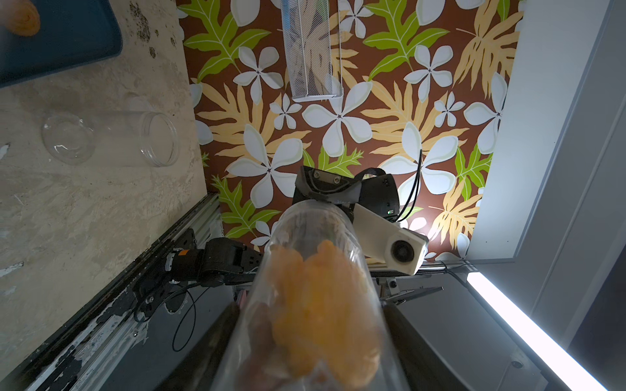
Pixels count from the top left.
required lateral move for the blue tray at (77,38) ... left
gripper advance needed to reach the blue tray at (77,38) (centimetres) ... 27
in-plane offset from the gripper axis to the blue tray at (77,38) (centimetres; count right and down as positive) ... -30, -13
